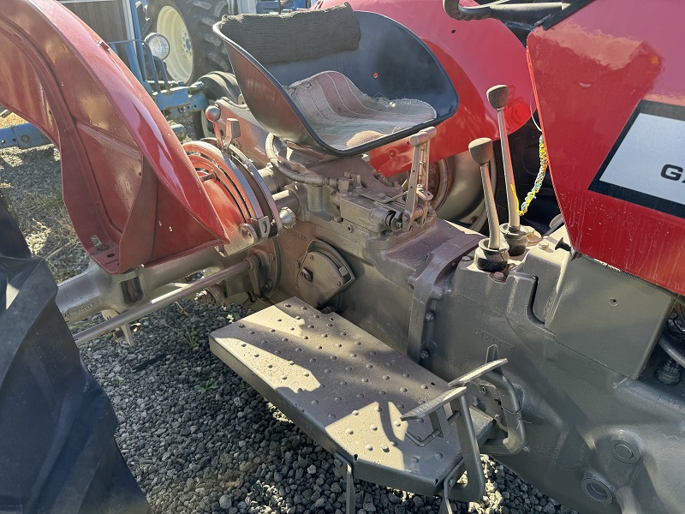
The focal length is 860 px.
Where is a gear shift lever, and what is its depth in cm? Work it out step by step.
Position in the image: (513, 206)
Edges: (497, 86), (518, 254)
Apparent size = sqrt((518 - 497)^2 + (254 - 86)^2) = 169 px
Actual size: about 29.4 cm
Depth = focal length * actual size / apparent size = 860 * 29.4 / 169 = 149.6 cm
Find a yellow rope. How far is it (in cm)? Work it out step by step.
Position in the image: (537, 180)
Edges: (521, 215), (541, 136)
Apparent size = sqrt((541 - 521)^2 + (215 - 136)^2) = 81 px
Actual size: about 13.8 cm
Depth = focal length * actual size / apparent size = 860 * 13.8 / 81 = 146.5 cm
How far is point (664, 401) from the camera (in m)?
1.289
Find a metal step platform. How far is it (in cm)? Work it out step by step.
Position in the image: (348, 393)
Edges: (233, 324), (479, 468)
Apparent size = sqrt((479 - 233)^2 + (468 - 324)^2) = 285 px
Actual size: about 51.7 cm
Depth = focal length * actual size / apparent size = 860 * 51.7 / 285 = 156.0 cm
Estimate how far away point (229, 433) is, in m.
1.849
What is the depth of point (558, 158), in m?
1.248
